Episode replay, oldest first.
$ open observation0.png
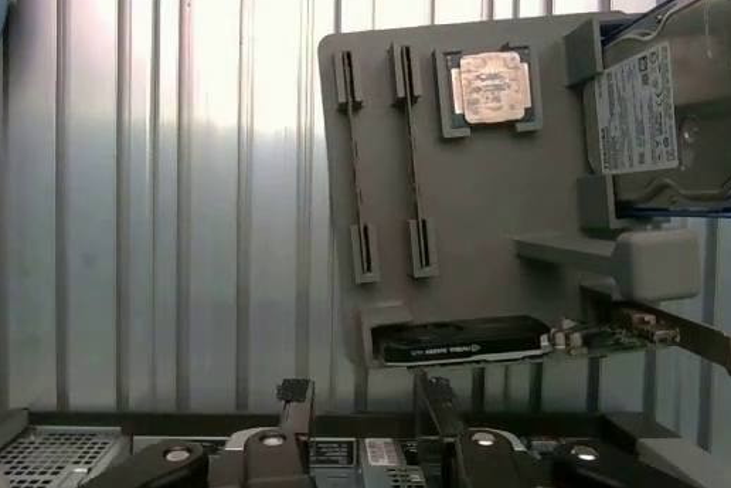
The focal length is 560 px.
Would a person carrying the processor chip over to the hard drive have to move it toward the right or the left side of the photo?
right
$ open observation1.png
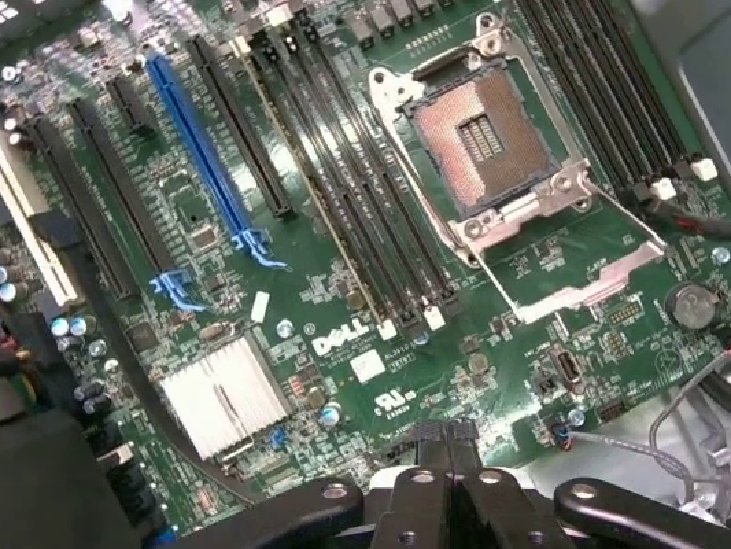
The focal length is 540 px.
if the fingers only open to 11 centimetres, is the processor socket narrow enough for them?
Yes.
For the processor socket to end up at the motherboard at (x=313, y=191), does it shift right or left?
left
